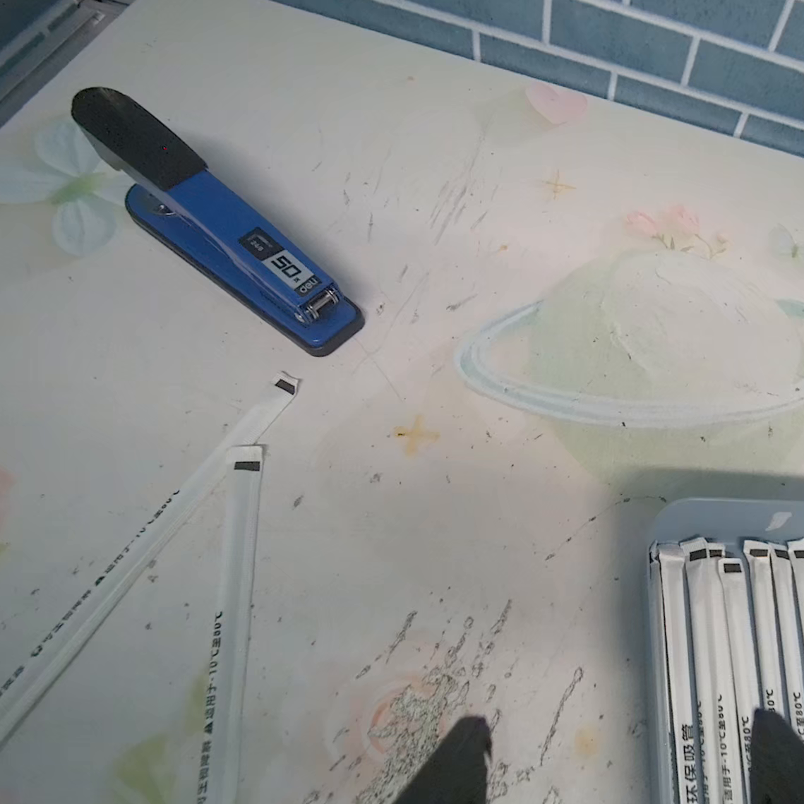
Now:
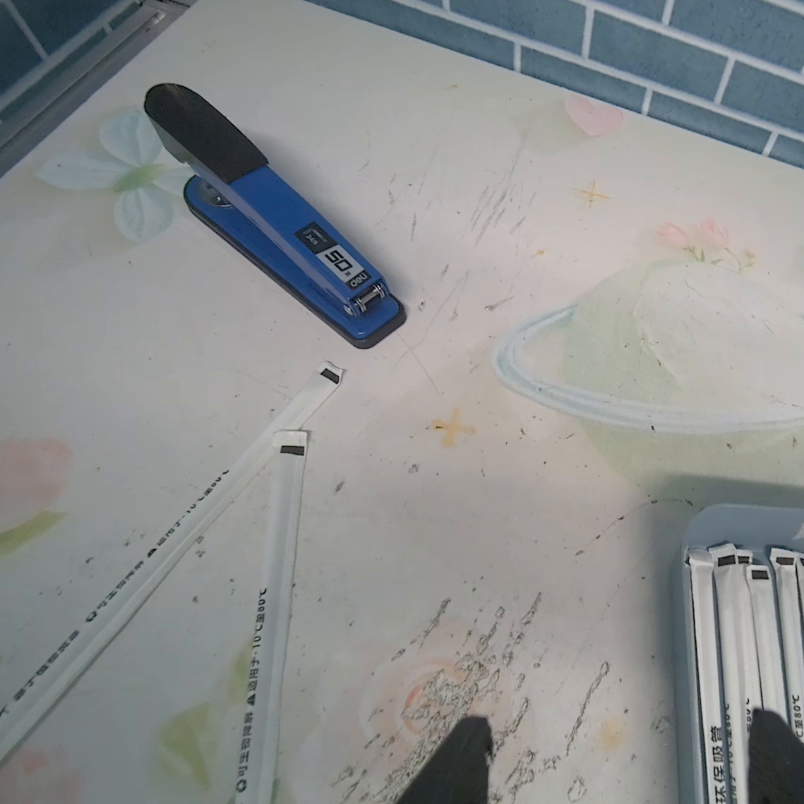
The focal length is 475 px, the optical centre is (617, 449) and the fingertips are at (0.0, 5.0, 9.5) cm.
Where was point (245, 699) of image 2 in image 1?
[203, 728]
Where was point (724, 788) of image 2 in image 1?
[696, 787]
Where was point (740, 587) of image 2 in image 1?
[712, 581]
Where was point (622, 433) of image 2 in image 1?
[592, 431]
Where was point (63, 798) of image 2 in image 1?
out of view
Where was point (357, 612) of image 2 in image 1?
[319, 630]
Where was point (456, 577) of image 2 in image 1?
[422, 589]
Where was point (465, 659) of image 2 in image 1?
[433, 673]
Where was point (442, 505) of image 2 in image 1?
[406, 515]
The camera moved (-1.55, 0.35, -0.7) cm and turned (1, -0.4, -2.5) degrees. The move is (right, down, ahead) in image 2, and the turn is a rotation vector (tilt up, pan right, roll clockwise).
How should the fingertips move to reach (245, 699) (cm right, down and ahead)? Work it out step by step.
In image 1: (203, 728)
Lens distortion: small
With the camera's turn undone = (203, 728) rotated by (-1, 0.4, 2.5) degrees = (193, 719)
Shift in x = 193 - 245 = -52 px
Pixels from centre = 193 - 617 = -424 px
Depth = (focal length * move right - pixels from centre * move ahead) / shift = (475 * (-1.55) - (-424) * (-0.7)) / (-52) = (-736.25 - 296.8) / (-52) = -1033.05 / (-52) = 19.9 cm
Right of the camera ≈ -15.6 cm
Down from the camera ≈ 9.7 cm
Offset = (right, down, depth) - fingertips = (-15.6, 9.7, 19.9) - (0.0, 5.0, 9.5) = (-15.6, 4.7, 10.4) cm
Between the fingers? no
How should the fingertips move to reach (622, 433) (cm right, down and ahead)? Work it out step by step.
In image 1: (592, 431)
Lens distortion: small
With the camera's turn undone = (592, 431) rotated by (-1, 0.4, 2.5) degrees = (596, 438)
Shift in x = 596 - 622 = -26 px
Pixels from centre = 596 - 617 = -21 px
Depth = (focal length * move right - pixels from centre * move ahead) / shift = (475 * (-1.55) - (-21) * (-0.7)) / (-26) = (-736.25 - 14.7) / (-26) = -750.95 / (-26) = 28.9 cm
Right of the camera = (x - centre x) * depth / focal length = (622 - 617) * 28.9 / 475 = 0.3 cm
Down from the camera = (y - centre y) * depth / focal length = (433 - 449) * 28.9 / 475 = -1.0 cm
Offset = (right, down, depth) - fingertips = (0.3, -1.0, 28.9) - (0.0, 5.0, 9.5) = (0.3, -6.0, 19.4) cm
Between the fingers? no
